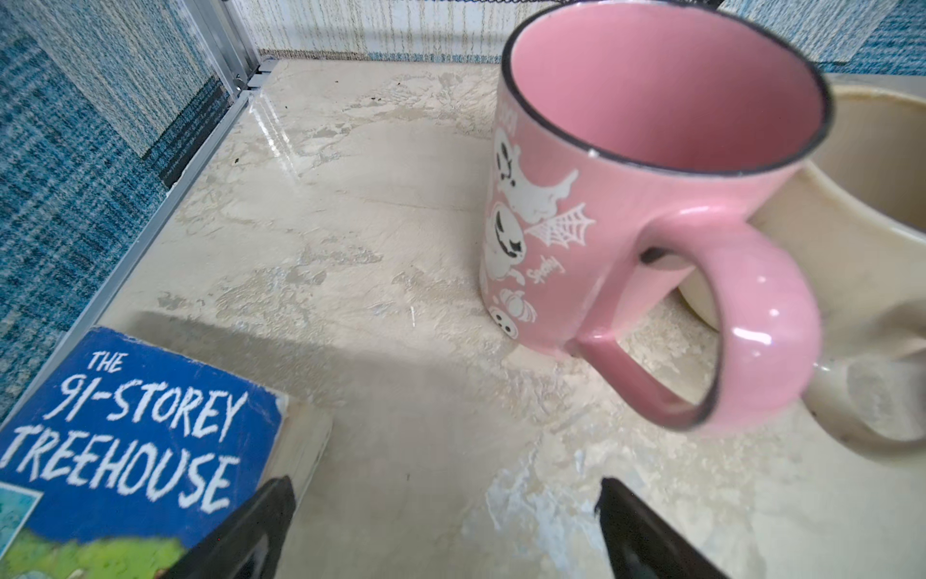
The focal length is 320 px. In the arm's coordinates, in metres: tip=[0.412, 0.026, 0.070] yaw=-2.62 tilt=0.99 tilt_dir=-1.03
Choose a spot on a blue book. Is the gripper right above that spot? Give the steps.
Blue book: pixel (119, 440)
Where the gripper would land: (445, 472)
Error right in the image ≈ -0.131 m
Error up in the image ≈ 0.012 m
Image right, in the arm's axes = (cos(yaw), sin(yaw)) = (cos(-2.62), sin(-2.62)) = (-0.867, -0.498)
Image up, in the arm's axes = (-sin(yaw), cos(yaw)) = (0.498, -0.867)
Move = error right × image right + error up × image up = -0.131 × (-0.867, -0.498) + 0.012 × (0.498, -0.867) = (0.120, 0.055) m
Goal = tip + move = (0.412, 0.026) + (0.120, 0.055) = (0.532, 0.081) m
Distance to move = √(0.120² + 0.055²) = 0.132 m
Lined up (within 0.02 m)? 0.132 ≥ 0.02, so no
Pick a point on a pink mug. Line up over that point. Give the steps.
Pink mug: pixel (642, 200)
Where the gripper would land: (445, 472)
Error right in the image ≈ 0.050 m
Error up in the image ≈ 0.051 m
Image right, in the arm's axes = (cos(yaw), sin(yaw)) = (cos(-2.62), sin(-2.62)) = (-0.867, -0.498)
Image up, in the arm's axes = (-sin(yaw), cos(yaw)) = (0.498, -0.867)
Move = error right × image right + error up × image up = 0.050 × (-0.867, -0.498) + 0.051 × (0.498, -0.867) = (-0.018, -0.069) m
Goal = tip + move = (0.412, 0.026) + (-0.018, -0.069) = (0.394, -0.043) m
Distance to move = √((-0.018)² + (-0.069)²) = 0.071 m
Lined up before the move (within 0.02 m)? 0.071 ≥ 0.02, so no
